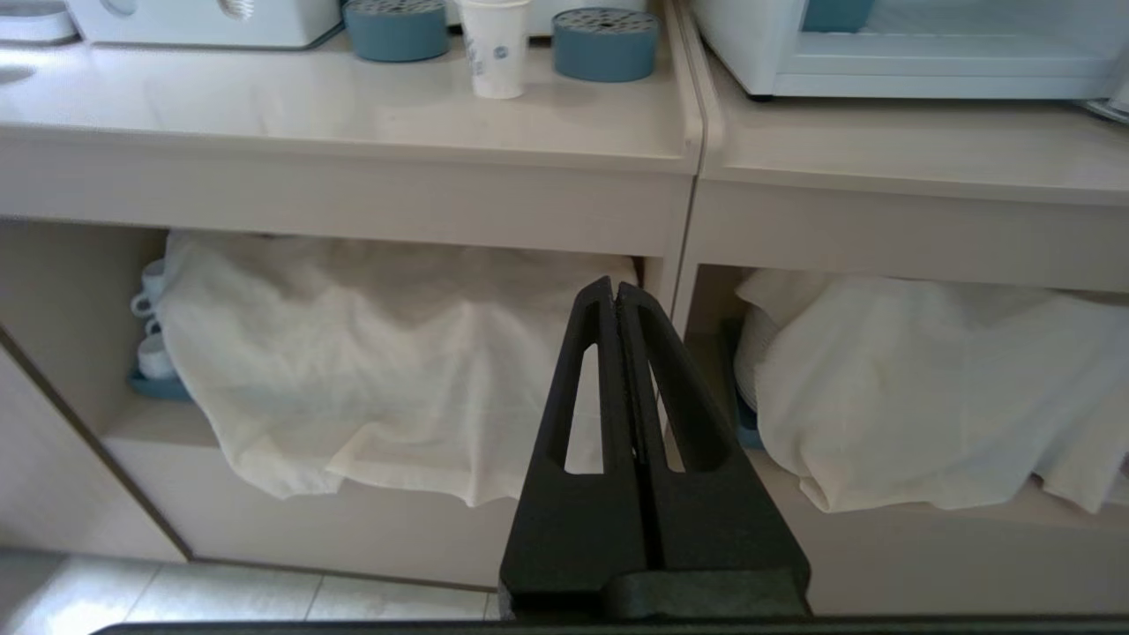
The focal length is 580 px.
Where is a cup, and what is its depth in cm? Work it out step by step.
Pixel: (143, 305)
Edge pixels: (139, 317), (160, 259)
Apparent span = √((160 - 139)² + (317 - 259)²) = 62 px
Actual span ≈ 10.2 cm
Depth = focal length × actual span / apparent span = 580 × 10.2 / 62 = 95.4 cm
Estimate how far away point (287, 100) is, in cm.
57.1
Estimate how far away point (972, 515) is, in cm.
79.5
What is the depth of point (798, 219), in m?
0.509
